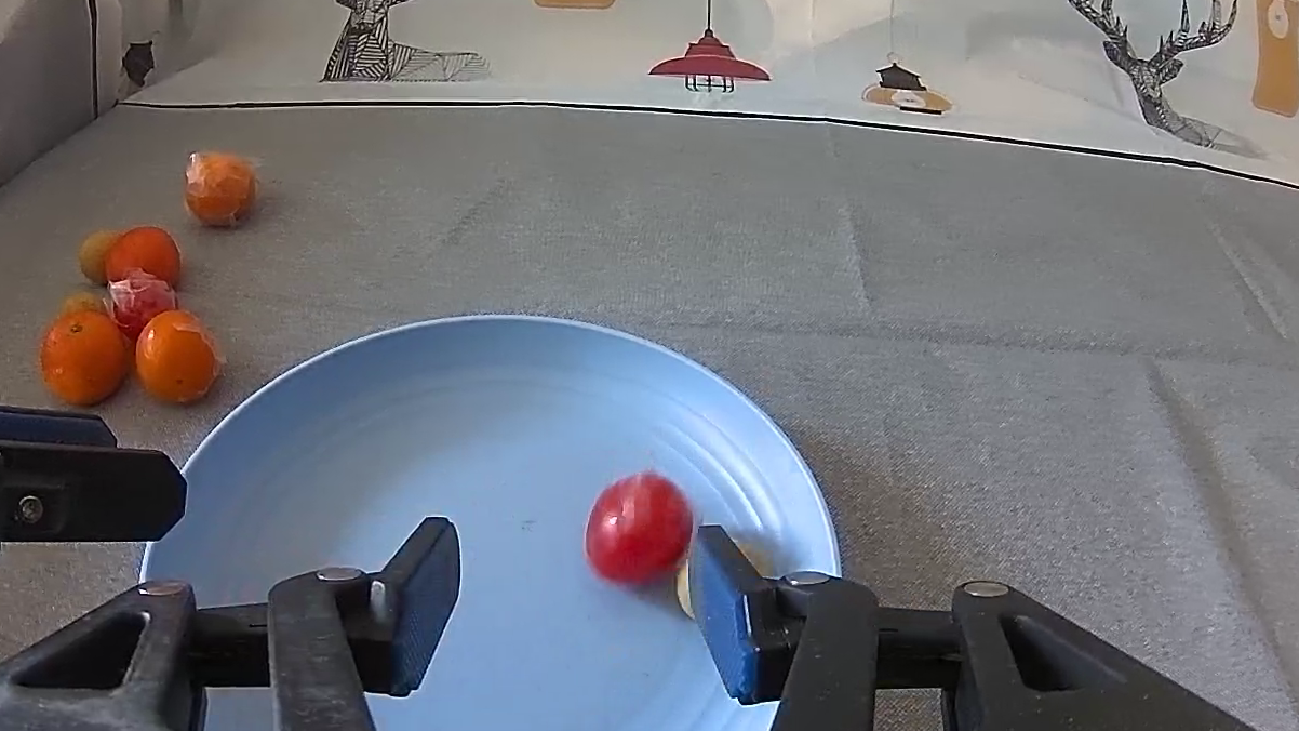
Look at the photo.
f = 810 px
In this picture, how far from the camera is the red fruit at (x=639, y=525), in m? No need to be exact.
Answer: 0.22 meters
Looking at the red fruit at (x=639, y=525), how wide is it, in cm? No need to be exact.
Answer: 3 centimeters
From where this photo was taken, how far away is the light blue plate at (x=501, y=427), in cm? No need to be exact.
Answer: 28 centimeters
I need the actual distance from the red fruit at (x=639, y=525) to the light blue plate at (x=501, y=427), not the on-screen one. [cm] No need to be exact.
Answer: 7 centimeters
